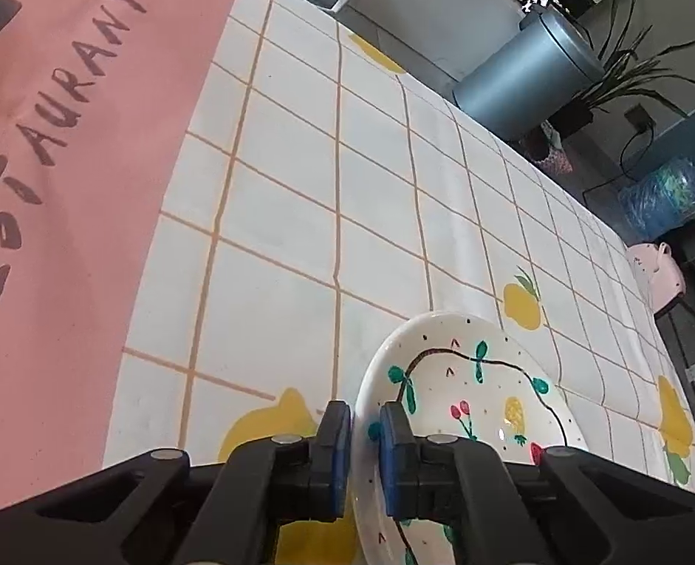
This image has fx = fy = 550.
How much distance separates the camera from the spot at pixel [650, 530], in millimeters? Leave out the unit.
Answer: 62
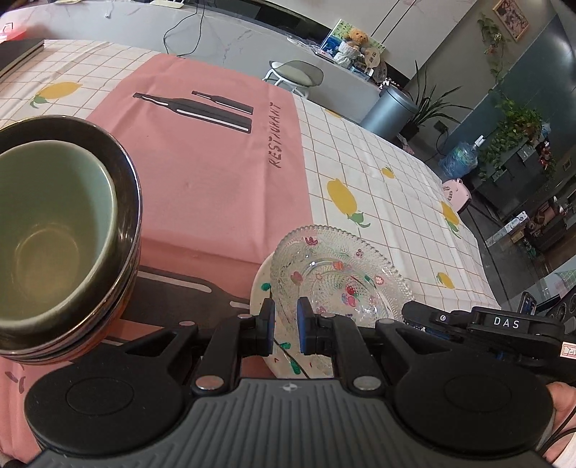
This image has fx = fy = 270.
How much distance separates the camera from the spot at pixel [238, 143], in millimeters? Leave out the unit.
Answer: 312
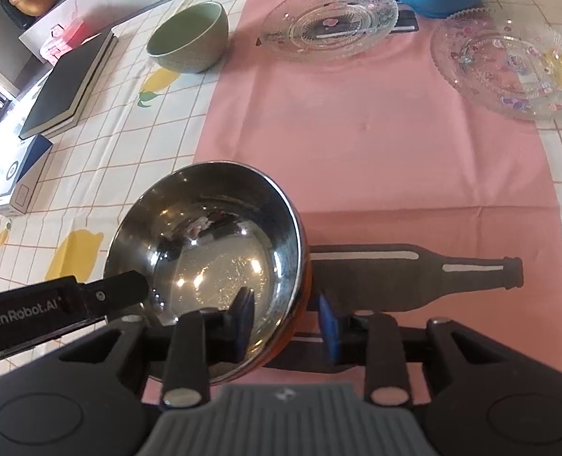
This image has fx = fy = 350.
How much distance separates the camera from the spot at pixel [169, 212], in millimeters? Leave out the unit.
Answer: 199
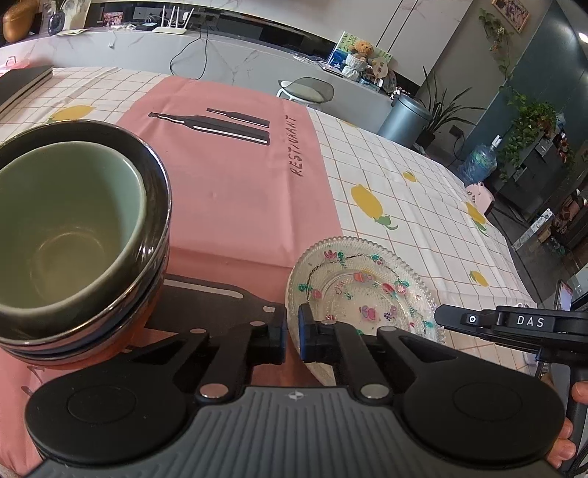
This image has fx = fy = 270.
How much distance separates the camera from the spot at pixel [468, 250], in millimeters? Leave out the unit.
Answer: 391
